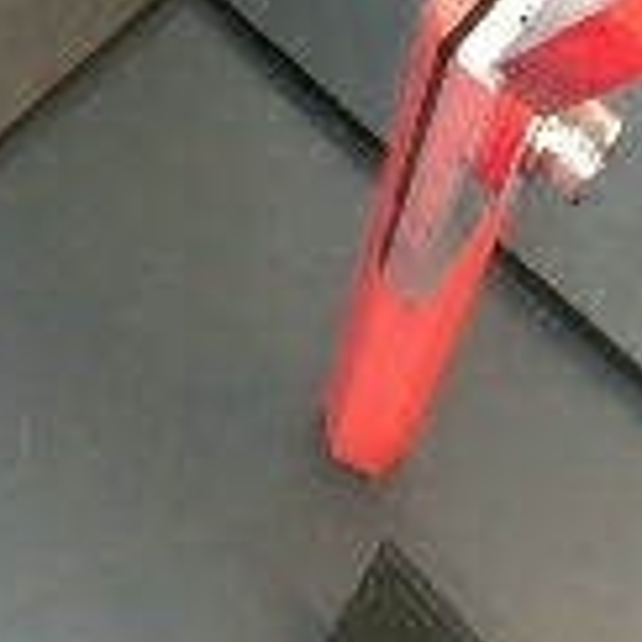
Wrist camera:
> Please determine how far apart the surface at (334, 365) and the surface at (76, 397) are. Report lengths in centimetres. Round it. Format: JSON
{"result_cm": 10}
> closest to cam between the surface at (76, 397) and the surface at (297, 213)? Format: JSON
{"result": "surface at (76, 397)"}
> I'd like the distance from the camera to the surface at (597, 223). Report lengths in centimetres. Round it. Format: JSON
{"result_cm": 34}
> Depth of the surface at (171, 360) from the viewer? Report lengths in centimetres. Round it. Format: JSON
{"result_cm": 32}
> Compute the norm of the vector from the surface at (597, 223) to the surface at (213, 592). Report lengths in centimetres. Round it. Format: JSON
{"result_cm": 18}
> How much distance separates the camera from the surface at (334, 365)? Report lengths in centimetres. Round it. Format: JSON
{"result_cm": 30}
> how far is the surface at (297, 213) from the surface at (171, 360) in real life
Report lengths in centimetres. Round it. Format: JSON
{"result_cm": 8}
